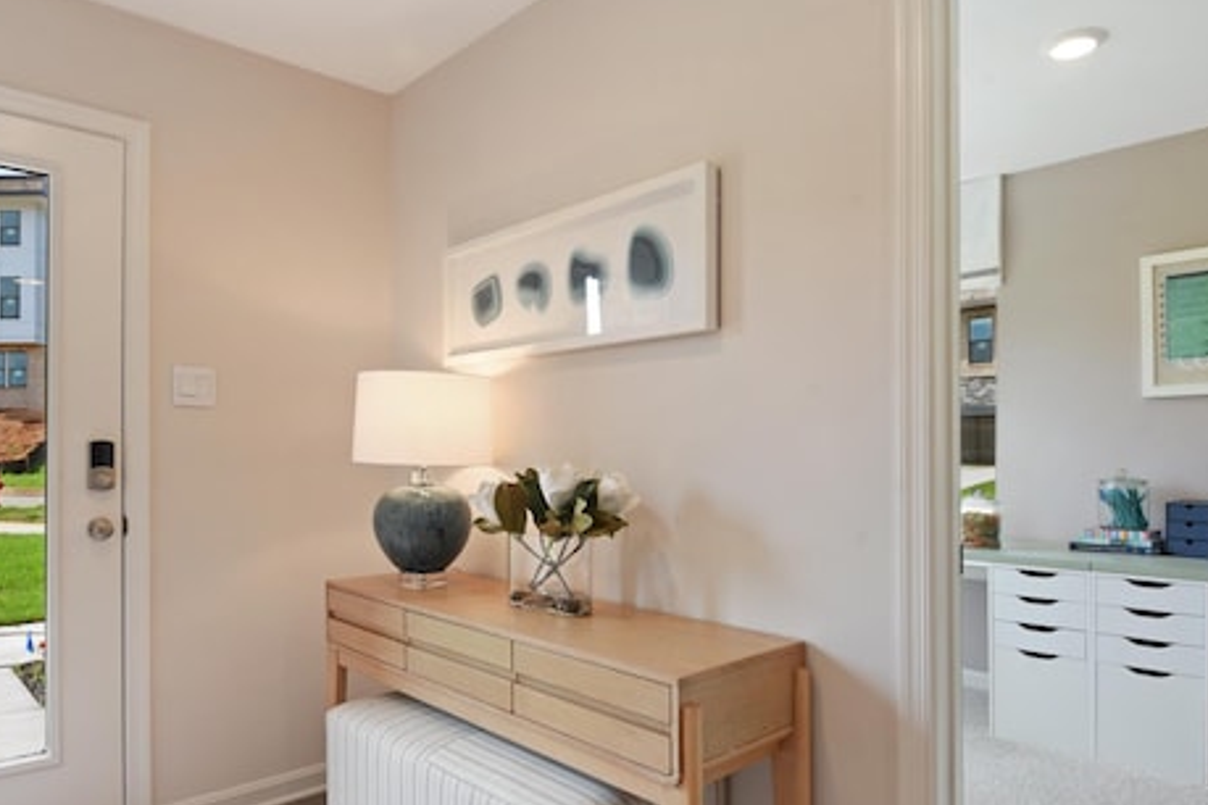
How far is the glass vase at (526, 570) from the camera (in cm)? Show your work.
Opposite edges: (507, 576), (592, 576)
Physical size ≈ 22.3 cm
Apparent size = 592 - 507 = 85 px
Focal length ≈ 800 px
Distance = focal length × physical size / apparent size = 800 × 22.3 / 85 = 209.9 cm
